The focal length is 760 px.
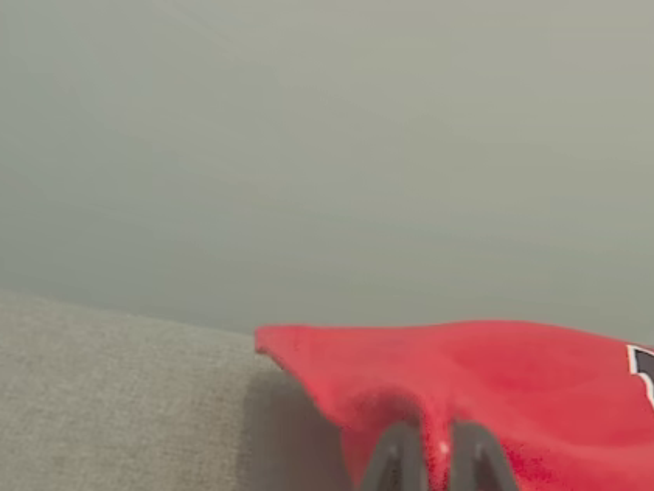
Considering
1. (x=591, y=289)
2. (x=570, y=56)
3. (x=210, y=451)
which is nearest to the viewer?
(x=210, y=451)

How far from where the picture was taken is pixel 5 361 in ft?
0.775

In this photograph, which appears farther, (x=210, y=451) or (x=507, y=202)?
(x=507, y=202)

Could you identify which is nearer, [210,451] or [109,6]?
[210,451]

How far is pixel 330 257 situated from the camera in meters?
0.509

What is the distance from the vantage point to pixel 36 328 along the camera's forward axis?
25.3 centimetres

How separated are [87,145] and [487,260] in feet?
0.822

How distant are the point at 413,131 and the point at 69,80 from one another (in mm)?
191

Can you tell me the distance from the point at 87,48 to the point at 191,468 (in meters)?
0.305

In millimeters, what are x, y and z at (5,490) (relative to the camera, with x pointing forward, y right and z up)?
(192, -79, -60)

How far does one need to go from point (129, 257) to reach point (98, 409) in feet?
0.988

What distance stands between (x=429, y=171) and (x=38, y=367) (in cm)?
29.2

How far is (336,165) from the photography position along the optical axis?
1.566ft

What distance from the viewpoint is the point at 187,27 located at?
1.454ft

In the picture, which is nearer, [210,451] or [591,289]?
[210,451]

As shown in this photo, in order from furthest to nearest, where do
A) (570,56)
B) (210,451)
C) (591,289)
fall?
(591,289)
(570,56)
(210,451)

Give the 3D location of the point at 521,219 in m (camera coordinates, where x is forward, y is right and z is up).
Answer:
(0.488, 0.125, 0.017)

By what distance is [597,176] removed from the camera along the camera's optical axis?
47.0 cm

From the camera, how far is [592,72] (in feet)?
1.434

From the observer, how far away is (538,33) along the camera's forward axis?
0.429m

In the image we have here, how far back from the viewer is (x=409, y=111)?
0.457 metres

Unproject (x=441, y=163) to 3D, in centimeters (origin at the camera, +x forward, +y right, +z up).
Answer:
(47.1, 7.1, 4.9)

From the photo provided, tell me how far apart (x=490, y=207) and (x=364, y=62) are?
0.117 meters
